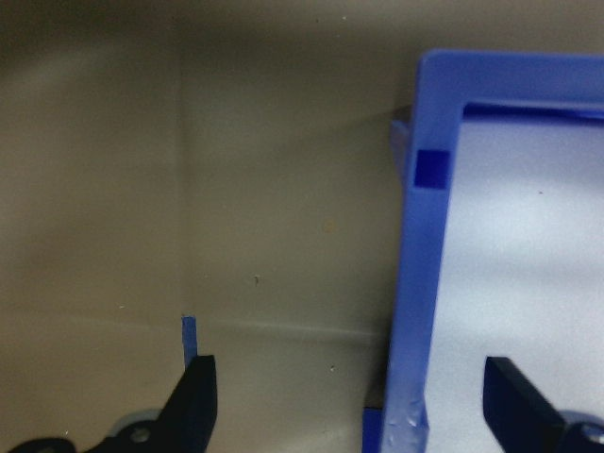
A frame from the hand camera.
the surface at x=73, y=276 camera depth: 298 millimeters
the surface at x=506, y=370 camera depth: 128 millimeters
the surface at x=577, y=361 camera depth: 253 millimeters
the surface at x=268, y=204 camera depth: 264 millimeters
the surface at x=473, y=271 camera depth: 253 millimeters
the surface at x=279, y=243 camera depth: 270 millimeters
